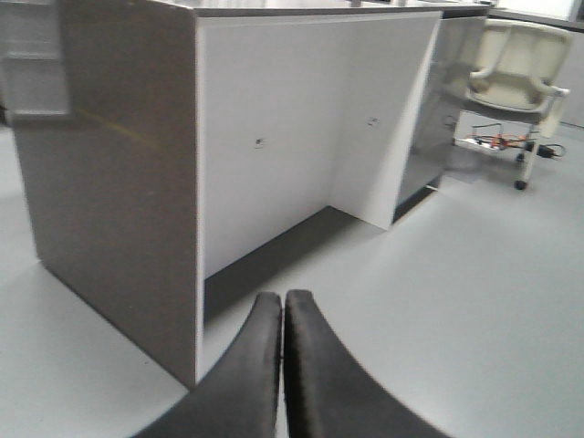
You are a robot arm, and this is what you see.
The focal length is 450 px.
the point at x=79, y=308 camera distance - 1.39m
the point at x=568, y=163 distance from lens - 2.90m
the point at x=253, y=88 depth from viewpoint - 1.41m
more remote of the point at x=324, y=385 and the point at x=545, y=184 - the point at x=545, y=184
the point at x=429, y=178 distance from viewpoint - 2.24m
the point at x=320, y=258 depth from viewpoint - 1.74m
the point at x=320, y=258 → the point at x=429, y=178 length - 0.83m
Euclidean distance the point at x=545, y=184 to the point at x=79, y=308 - 2.45m
